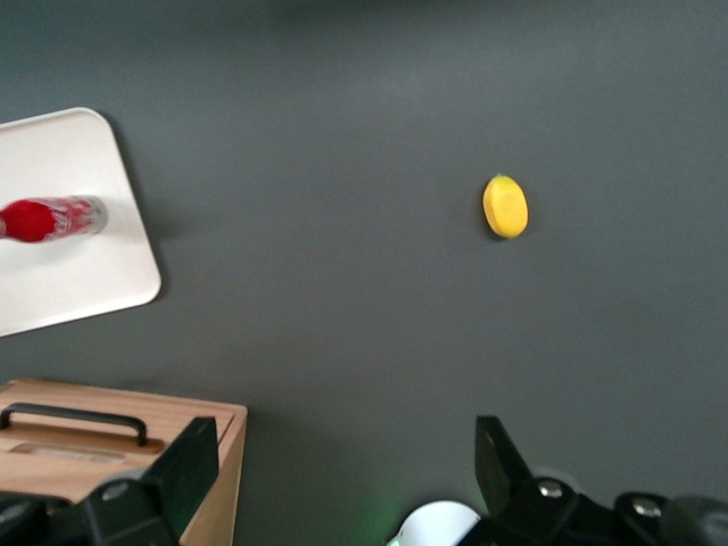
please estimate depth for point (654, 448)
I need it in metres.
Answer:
Point (654, 448) sits about 0.707 m away.
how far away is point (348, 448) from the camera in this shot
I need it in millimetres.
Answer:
Point (348, 448) sits about 673 mm away.
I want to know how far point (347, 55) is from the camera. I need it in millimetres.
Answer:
About 562 mm from the camera.
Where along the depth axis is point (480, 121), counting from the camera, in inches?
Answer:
Maybe 23.2 in.
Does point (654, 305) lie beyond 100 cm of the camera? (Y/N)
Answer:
N
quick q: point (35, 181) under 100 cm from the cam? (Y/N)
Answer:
Y
